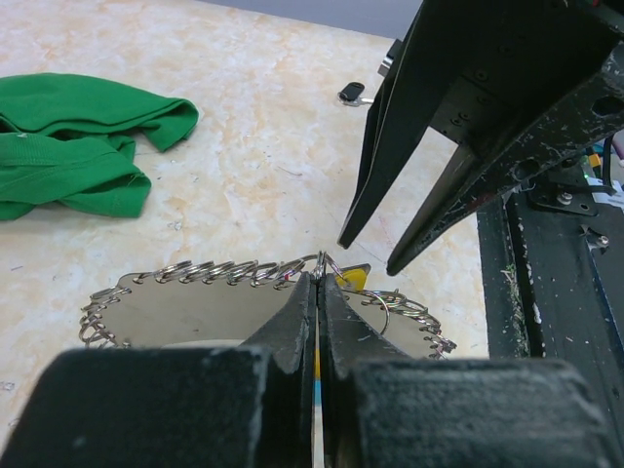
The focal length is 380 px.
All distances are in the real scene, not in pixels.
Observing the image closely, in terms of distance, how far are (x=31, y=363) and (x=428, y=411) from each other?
29.5cm

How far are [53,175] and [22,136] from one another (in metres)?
0.032

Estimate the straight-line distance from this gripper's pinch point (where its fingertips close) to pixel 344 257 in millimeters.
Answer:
175

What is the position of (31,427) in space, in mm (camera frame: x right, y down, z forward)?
(-23, 16, 31)

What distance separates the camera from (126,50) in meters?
0.495

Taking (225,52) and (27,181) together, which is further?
(225,52)

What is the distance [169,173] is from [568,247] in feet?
1.256

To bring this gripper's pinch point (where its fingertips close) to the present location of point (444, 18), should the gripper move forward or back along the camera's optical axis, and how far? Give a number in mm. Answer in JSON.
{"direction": "back", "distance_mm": 36}

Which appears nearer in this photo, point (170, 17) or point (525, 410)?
point (525, 410)

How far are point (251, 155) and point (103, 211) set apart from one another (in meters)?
0.148

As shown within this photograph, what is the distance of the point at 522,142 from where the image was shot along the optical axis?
13.2 cm

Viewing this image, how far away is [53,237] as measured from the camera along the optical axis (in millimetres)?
303

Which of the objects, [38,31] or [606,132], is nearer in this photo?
[606,132]

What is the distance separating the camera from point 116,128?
36.0 cm

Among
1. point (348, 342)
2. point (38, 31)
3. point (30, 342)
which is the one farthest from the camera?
point (38, 31)

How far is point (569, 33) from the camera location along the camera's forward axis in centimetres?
11.0

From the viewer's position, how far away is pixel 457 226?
0.360 metres

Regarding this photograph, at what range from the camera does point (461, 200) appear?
6.10 inches

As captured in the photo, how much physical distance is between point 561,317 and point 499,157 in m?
0.232

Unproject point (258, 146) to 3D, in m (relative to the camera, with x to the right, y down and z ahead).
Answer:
(-0.061, -0.092, 0.401)

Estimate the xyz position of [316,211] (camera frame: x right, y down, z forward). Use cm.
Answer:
(-0.1, -2.2, 35.3)

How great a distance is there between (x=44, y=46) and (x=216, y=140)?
29.2cm

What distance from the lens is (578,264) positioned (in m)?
0.340

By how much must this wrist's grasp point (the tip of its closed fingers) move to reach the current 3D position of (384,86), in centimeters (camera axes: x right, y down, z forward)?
(3.1, -8.9, 3.0)

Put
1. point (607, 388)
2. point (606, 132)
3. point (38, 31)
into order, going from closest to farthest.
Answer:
point (606, 132), point (607, 388), point (38, 31)

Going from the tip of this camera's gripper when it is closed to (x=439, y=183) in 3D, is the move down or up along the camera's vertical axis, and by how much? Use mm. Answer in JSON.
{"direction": "up", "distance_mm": 44}

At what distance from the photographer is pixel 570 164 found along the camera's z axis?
414 mm
